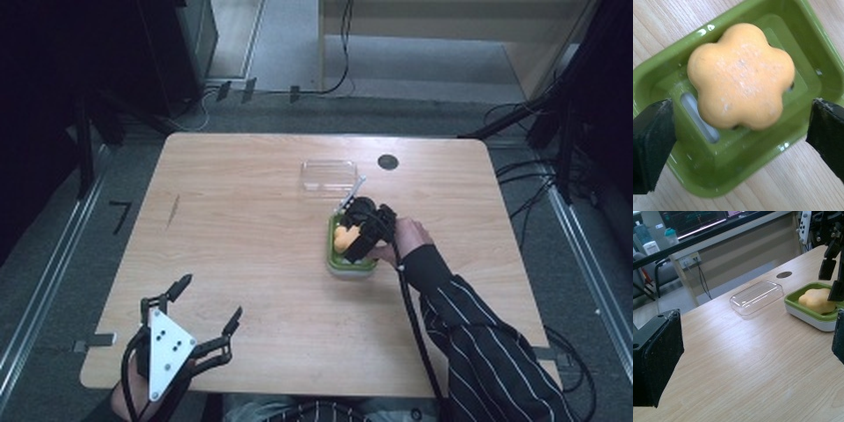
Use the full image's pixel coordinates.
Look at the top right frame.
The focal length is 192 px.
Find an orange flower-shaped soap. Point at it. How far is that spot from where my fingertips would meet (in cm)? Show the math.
Where the fingertips would meet: pixel (746, 116), depth ≈ 11.2 cm
Orange flower-shaped soap: pixel (741, 81), depth ≈ 10.3 cm
Ahead = object depth - fingertip depth = 10.3 - 11.2 = -0.9 cm
Right of the fingertips ≈ -0.3 cm
Down from the fingertips ≈ -1.9 cm
Straight-line distance = sqrt(ahead^2 + right^2 + down^2) = sqrt((-0.9)^2 + (-0.3)^2 + (-1.9)^2) = 2.1 cm
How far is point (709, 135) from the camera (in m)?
0.14
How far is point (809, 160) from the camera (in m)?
0.15
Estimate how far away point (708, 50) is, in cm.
10.0
